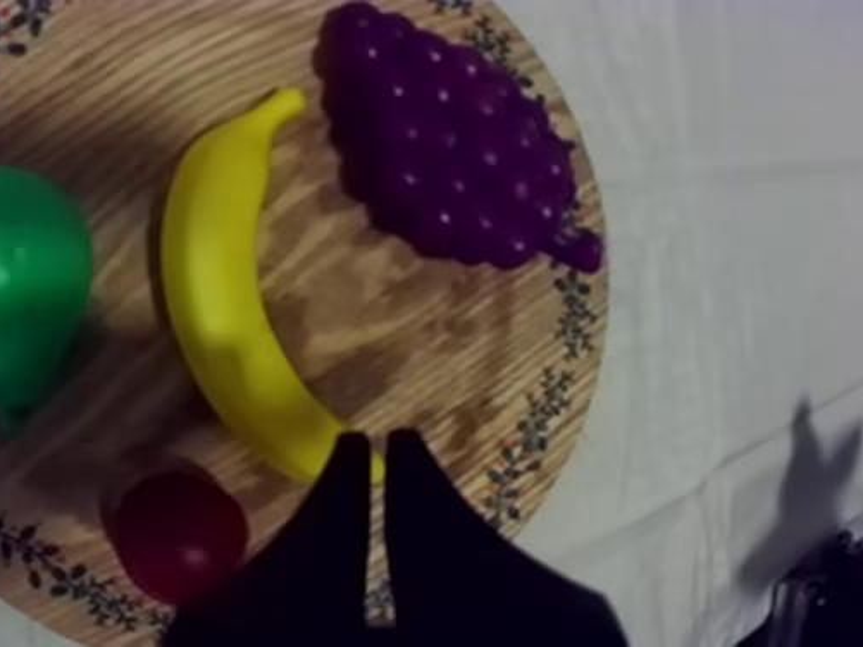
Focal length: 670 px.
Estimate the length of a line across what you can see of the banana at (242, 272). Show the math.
Physical size ≈ 12.9 cm
Edges: (224, 122), (265, 462)
Size in pixels = √((265 - 224)² + (462 - 122)²) = 342 px
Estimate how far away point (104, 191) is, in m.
0.24
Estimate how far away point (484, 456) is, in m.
0.30
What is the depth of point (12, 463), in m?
0.23
